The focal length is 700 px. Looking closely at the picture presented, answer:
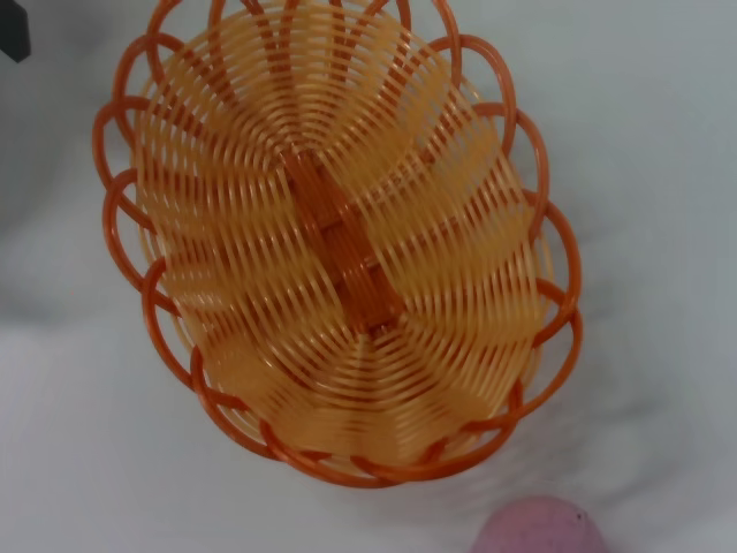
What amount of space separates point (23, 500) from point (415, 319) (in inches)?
5.17

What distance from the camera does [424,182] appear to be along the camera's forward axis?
0.763 feet

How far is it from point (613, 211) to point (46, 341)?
19.8 centimetres

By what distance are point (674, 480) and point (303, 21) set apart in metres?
0.191

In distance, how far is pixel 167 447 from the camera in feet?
0.717

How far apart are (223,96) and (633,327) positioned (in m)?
0.160

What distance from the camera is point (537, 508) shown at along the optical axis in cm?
19.7

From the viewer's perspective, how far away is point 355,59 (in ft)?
0.809

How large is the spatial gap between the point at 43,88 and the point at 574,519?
24.9 cm

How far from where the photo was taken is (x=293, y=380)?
8.20 inches

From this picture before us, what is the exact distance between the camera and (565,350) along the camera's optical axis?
22.5 centimetres

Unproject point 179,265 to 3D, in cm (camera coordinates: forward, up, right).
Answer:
(20.8, 0.4, -5.9)

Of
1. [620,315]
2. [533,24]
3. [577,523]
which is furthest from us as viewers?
[533,24]

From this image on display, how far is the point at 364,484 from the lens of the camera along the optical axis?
0.572 ft

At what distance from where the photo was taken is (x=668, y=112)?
0.259 m

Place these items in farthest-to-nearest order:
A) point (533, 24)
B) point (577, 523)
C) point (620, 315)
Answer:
point (533, 24)
point (620, 315)
point (577, 523)

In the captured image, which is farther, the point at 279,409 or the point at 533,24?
the point at 533,24

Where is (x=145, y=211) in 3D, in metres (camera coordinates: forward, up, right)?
(0.214, 0.020, -0.070)

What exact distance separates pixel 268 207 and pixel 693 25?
0.594 feet

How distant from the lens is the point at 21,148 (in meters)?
0.267

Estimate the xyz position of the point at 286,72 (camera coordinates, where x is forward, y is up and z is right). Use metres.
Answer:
(0.251, 0.074, -0.032)

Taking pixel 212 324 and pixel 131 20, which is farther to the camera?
pixel 131 20
